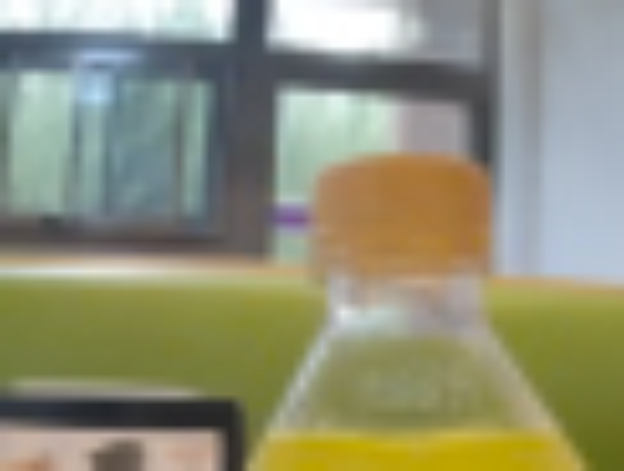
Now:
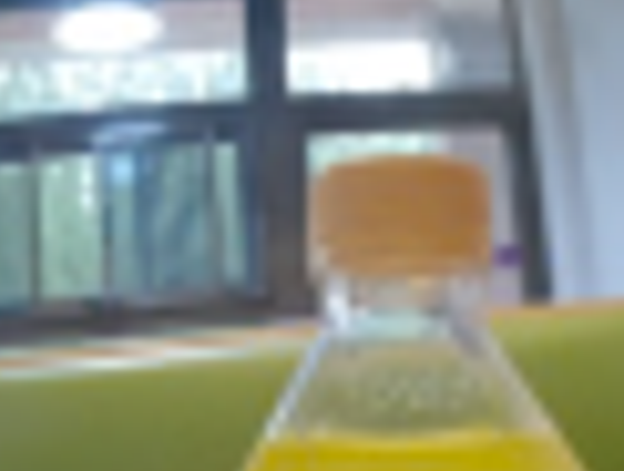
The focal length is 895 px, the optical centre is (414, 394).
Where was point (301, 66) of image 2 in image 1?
[282, 18]
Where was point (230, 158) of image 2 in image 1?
[203, 97]
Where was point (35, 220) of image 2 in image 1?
[6, 131]
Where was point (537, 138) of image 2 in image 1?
[499, 117]
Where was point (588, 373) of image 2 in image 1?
[541, 351]
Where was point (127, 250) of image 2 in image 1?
[92, 172]
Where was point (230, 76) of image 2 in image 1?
[213, 17]
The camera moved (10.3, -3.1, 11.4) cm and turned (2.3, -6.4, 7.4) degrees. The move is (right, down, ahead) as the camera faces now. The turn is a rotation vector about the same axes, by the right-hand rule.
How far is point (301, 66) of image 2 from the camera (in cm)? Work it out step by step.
In image 1: (282, 18)
Lens distortion: too large to triangulate
Depth by eye ~ 294.4 cm
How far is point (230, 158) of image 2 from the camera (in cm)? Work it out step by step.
In image 1: (203, 97)
Lens distortion: too large to triangulate
Depth by eye ~ 288.8 cm
